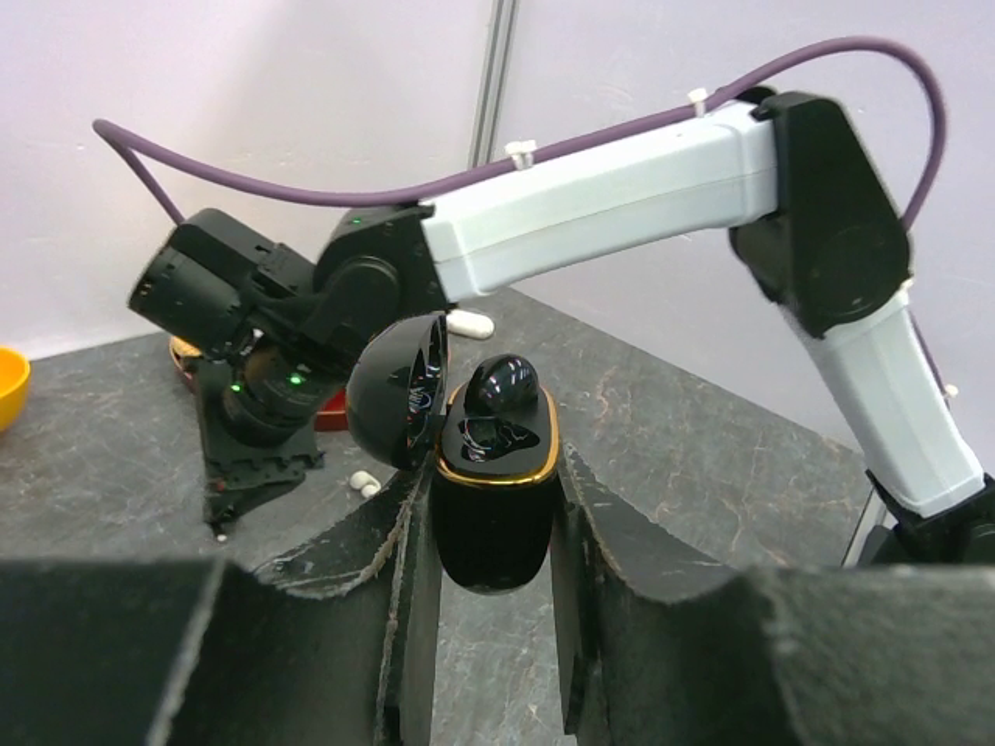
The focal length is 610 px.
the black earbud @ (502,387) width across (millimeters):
15
